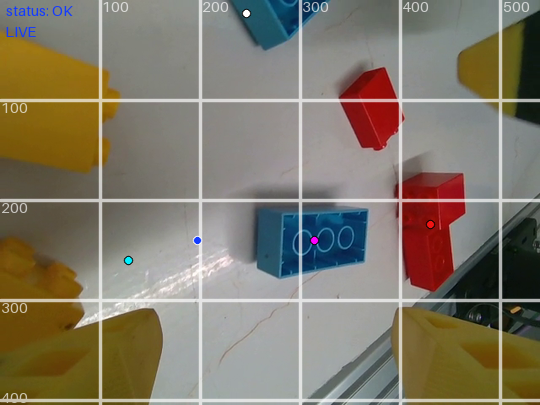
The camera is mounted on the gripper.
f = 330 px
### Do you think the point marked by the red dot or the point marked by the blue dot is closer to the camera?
point marked by the blue dot

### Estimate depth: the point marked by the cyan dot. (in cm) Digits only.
13.7

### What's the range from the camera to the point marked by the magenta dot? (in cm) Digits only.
17.1

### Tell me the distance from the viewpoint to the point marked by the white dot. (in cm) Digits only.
14.9

